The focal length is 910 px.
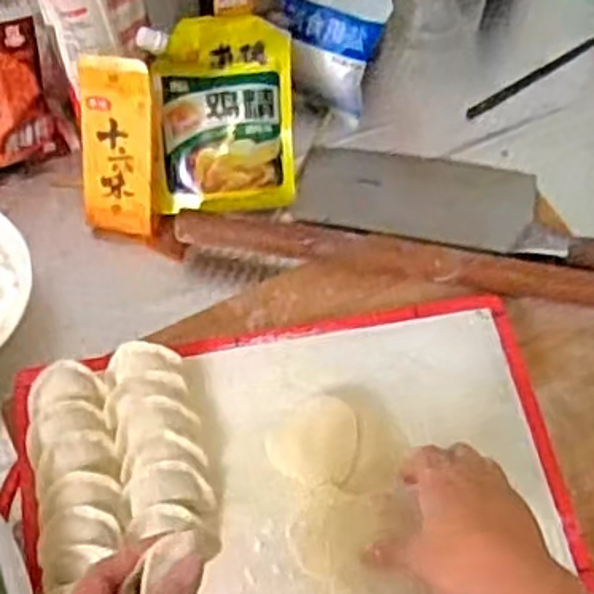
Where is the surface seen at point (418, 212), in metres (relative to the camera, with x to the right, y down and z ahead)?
(0.105, -0.073, 0.796)

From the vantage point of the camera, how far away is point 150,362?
0.68 m

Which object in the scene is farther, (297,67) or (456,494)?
(297,67)

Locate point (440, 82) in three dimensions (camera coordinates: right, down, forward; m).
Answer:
(0.141, -0.212, 0.908)

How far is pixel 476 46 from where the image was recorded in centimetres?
93.7

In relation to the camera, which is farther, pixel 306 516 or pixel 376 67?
pixel 376 67

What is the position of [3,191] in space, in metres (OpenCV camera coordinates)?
(-0.261, -0.093, 0.817)

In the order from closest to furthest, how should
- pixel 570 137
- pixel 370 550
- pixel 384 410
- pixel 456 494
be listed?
pixel 456 494 → pixel 370 550 → pixel 384 410 → pixel 570 137

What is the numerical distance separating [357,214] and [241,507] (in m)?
0.29

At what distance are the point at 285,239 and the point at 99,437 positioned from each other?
22.2 cm

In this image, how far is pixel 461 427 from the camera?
2.261 feet

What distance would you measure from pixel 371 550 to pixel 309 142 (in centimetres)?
40.8

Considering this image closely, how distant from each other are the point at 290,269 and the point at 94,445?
222mm

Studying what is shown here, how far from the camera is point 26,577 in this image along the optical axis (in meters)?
0.58

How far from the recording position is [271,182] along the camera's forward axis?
2.633ft

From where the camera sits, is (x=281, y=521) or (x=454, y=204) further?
(x=454, y=204)

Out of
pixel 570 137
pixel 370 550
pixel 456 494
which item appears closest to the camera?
pixel 456 494

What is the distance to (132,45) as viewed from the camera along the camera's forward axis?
74.2 centimetres

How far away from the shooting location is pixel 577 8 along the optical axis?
3.082ft

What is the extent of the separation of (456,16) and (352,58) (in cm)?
16.2

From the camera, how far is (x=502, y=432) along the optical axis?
685 mm

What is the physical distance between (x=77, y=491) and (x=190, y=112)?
0.33 meters

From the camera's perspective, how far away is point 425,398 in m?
0.70
